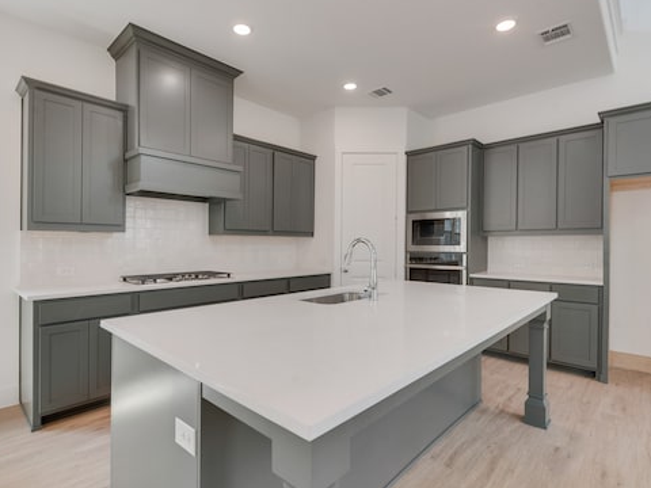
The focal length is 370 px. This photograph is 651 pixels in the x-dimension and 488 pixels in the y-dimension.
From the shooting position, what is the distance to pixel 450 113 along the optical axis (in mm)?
5033

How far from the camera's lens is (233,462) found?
1.16m

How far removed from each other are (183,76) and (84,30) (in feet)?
2.57

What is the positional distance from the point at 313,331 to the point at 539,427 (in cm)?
205

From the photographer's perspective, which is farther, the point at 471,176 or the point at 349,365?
the point at 471,176

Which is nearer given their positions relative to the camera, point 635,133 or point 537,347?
point 537,347

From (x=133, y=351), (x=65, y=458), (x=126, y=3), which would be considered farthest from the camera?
(x=126, y=3)

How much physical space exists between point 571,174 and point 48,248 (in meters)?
4.85

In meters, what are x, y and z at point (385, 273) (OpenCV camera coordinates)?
(0.75, 0.37, 4.70)

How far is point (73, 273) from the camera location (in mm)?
3024

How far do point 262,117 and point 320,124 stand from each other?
30.1 inches

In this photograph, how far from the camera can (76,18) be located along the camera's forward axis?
277cm

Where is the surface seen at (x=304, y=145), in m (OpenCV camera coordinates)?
(-0.30, -1.34, 5.10)

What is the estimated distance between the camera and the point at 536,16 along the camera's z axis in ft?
9.55

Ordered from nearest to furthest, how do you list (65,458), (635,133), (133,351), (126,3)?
(133,351) → (65,458) → (126,3) → (635,133)

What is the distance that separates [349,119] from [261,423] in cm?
437

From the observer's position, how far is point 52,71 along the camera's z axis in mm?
2939

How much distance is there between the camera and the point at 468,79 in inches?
157

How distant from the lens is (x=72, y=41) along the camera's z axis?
305 centimetres

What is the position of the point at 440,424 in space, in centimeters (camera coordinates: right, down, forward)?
(72, 114, 235)

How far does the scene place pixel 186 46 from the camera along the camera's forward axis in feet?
10.5

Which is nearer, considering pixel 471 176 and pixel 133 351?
pixel 133 351

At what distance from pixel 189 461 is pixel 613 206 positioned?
4419 millimetres
